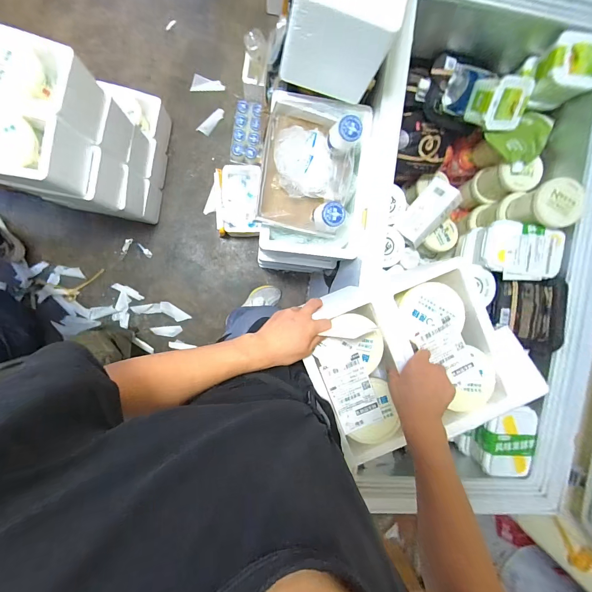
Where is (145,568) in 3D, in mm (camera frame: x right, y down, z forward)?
(-65, 118, 134)

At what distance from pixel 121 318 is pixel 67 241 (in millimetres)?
388

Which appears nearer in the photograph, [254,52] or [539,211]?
[539,211]

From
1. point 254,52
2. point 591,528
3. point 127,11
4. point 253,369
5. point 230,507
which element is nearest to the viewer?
point 230,507

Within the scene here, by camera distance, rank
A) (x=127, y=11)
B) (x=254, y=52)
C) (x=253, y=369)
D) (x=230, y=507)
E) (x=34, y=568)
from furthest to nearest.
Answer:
(x=127, y=11)
(x=254, y=52)
(x=253, y=369)
(x=230, y=507)
(x=34, y=568)

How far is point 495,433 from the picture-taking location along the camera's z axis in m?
0.811

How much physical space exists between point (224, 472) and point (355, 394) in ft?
1.266

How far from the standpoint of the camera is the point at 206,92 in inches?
50.30

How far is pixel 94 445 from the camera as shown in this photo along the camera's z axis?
0.203 metres

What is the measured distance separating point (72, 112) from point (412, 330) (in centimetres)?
88.9

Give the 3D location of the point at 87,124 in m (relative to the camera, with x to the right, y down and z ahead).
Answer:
(-0.526, -0.433, 0.781)

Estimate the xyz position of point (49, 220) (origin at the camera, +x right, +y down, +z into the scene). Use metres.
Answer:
(-1.007, -0.309, 1.267)

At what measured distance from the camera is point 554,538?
839 millimetres

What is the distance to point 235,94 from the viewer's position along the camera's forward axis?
49.80 inches

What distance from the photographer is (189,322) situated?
1.353m

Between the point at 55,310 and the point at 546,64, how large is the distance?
5.902ft

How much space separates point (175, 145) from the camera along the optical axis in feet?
4.231

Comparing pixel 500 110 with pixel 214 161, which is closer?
pixel 500 110

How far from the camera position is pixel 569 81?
0.754 metres

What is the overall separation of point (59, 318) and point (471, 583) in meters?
1.520

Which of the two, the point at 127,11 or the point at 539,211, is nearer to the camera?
the point at 539,211

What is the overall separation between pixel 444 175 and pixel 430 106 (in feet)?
0.844

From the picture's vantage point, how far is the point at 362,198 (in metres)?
0.698
